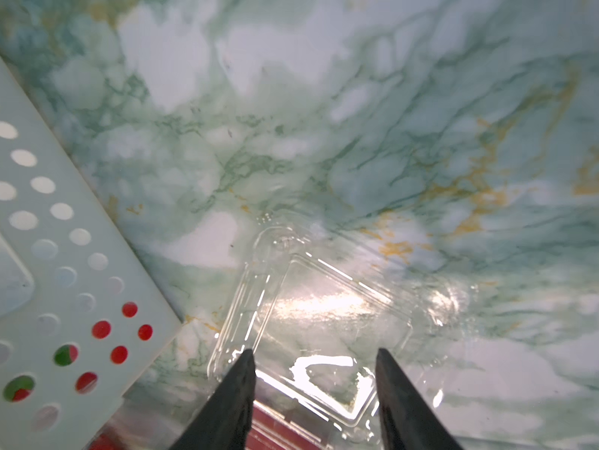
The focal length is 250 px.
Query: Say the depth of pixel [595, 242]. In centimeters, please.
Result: 8.7 cm
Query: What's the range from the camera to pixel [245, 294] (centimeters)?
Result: 13.9 cm
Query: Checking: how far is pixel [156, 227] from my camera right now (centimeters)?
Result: 14.4 cm
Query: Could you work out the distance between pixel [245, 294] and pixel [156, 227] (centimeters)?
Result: 6.2 cm
